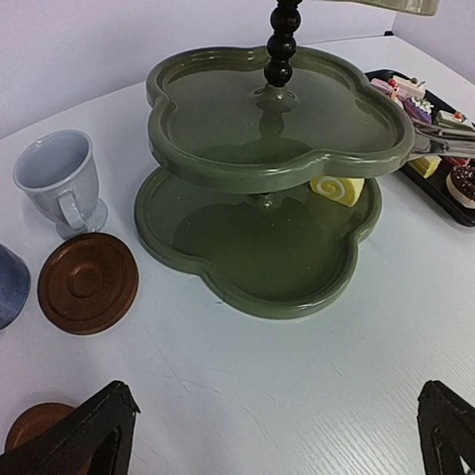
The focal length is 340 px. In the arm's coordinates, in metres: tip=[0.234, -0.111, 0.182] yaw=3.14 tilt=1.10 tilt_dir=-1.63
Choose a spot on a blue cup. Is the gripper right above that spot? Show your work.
Blue cup: at (1, 279)
Where the gripper would land: (254, 435)
Offset right in the picture ≈ -0.248 m
Offset up in the picture ≈ 0.096 m
Picture right, in the arm's axes = (cos(yaw), sin(yaw)) = (cos(3.14), sin(3.14)) = (-1.000, 0.002)
Picture up, in the arm's axes = (-sin(yaw), cos(yaw)) = (-0.002, -1.000)
Move = offset right · picture right + offset up · picture up = -0.248 · (-1.000, 0.002) + 0.096 · (-0.002, -1.000) = (0.248, -0.096) m
Target = tip + move = (0.234, -0.111) + (0.248, -0.096) = (0.482, -0.207) m
Length of the move = √(0.248² + (-0.096)²) = 0.266 m
Lined up (within 0.02 m)? 0.266 ≥ 0.02, so no
